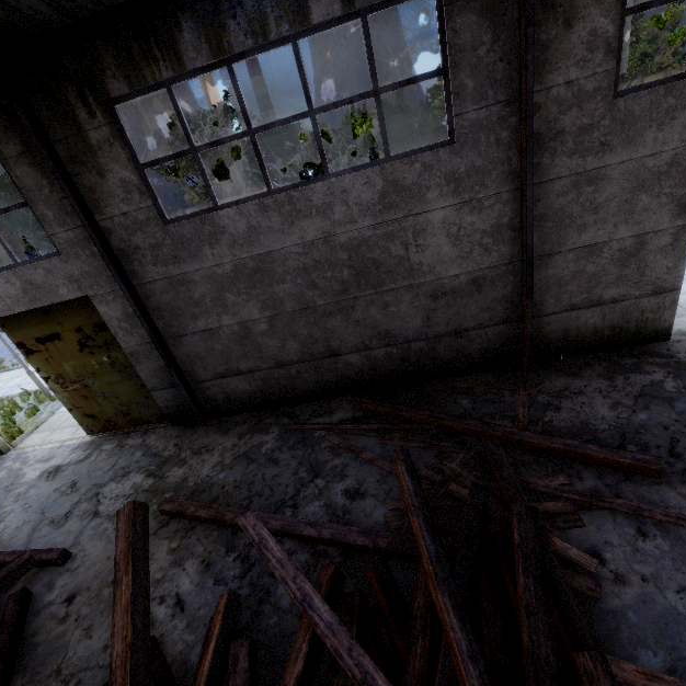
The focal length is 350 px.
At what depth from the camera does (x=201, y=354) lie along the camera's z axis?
8.30 m

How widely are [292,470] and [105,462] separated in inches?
209

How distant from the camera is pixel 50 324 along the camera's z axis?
8.37 meters

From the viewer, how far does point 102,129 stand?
6101 millimetres

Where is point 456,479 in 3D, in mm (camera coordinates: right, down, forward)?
(1920, 2306, 5928)

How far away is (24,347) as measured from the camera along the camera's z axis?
8.74 meters

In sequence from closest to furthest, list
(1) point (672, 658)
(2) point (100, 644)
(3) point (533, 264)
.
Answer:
(1) point (672, 658) → (2) point (100, 644) → (3) point (533, 264)

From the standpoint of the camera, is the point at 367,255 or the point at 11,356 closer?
the point at 367,255

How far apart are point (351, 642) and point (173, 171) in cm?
2854

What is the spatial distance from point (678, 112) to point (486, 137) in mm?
2948

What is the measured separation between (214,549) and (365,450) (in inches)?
123

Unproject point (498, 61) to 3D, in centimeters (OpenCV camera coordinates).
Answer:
(237, -430, 538)

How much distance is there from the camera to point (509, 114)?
570cm

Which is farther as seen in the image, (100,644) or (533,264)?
(533,264)

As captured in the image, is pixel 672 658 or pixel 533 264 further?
pixel 533 264

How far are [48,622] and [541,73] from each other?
455 inches

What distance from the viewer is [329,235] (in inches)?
267

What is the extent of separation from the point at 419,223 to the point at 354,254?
1.35 meters

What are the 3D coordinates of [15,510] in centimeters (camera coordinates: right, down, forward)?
(-760, 389, 812)

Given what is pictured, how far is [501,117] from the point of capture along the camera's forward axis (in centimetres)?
573

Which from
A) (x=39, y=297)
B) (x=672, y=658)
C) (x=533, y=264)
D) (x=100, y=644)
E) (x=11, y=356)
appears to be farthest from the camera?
(x=11, y=356)

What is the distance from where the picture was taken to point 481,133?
585 centimetres

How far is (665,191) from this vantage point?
612 centimetres
